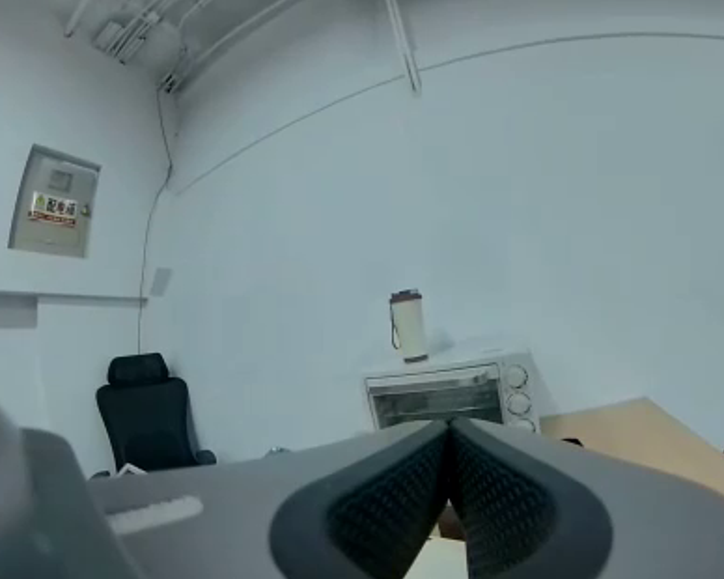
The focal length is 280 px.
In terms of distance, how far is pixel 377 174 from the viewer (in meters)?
1.089

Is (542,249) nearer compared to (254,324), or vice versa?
(542,249)

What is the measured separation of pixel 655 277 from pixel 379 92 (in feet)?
4.323

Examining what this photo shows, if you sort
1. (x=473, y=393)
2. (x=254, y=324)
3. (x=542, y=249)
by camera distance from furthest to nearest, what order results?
(x=254, y=324) > (x=542, y=249) > (x=473, y=393)

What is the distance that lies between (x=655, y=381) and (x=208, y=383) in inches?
82.96

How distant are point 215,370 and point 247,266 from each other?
0.620 meters

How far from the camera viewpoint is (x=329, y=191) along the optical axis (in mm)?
1201

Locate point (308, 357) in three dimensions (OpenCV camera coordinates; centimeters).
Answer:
(-23.2, 28.7, 122.8)

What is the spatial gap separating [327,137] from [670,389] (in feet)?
5.565

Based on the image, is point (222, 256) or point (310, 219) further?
point (222, 256)

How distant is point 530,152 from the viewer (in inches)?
31.48

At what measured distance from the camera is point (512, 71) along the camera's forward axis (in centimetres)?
83.0

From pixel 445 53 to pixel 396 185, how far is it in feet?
2.148

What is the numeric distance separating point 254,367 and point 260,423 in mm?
285

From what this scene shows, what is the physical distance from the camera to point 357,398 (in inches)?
43.72

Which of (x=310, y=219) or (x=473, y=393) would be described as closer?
(x=473, y=393)

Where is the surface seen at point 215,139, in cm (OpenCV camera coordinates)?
(-96.8, -91.7, 167.8)

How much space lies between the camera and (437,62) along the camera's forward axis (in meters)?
0.985

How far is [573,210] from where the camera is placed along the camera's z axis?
727mm

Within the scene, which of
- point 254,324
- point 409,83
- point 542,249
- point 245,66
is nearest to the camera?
point 542,249

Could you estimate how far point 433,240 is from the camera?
0.966m

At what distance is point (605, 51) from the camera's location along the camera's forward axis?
0.634 meters

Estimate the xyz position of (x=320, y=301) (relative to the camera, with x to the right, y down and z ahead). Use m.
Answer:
(-0.174, 0.050, 1.201)
